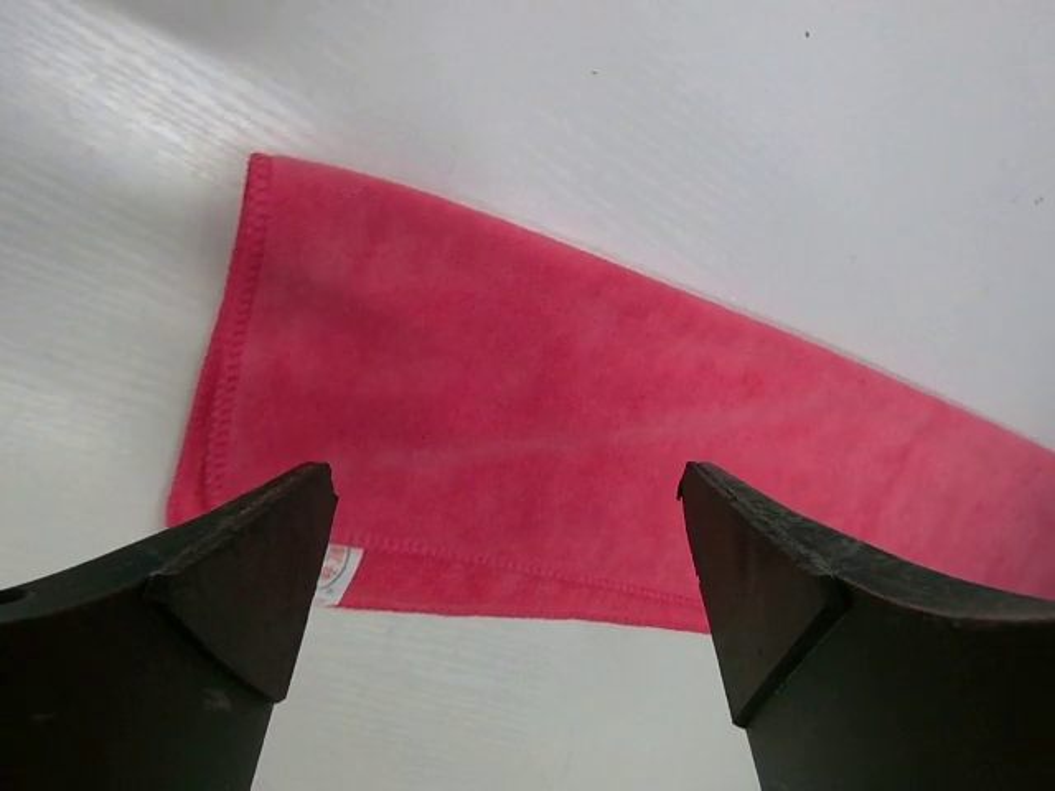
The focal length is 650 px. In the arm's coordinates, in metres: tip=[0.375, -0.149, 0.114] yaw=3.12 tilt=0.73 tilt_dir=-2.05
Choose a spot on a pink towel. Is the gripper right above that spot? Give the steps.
Pink towel: at (506, 396)
Going straight down, the gripper lands at: (421, 390)
Error right in the picture ~ 0.032 m
Error up in the picture ~ -0.004 m
Picture right, in the arm's axes = (cos(yaw), sin(yaw)) = (cos(3.12), sin(3.12)) = (-1.000, 0.022)
Picture up, in the arm's axes = (-sin(yaw), cos(yaw)) = (-0.022, -1.000)
Move = error right * picture right + error up * picture up = 0.032 * (-1.000, 0.022) + (-0.004) * (-0.022, -1.000) = (-0.032, 0.005) m
New position = tip + move = (0.375, -0.149) + (-0.032, 0.005) = (0.343, -0.144) m
Length of the move = sqrt((-0.032)**2 + 0.005**2) = 0.032 m
Lined up (within 0.02 m)? 0.032 >= 0.02, so no
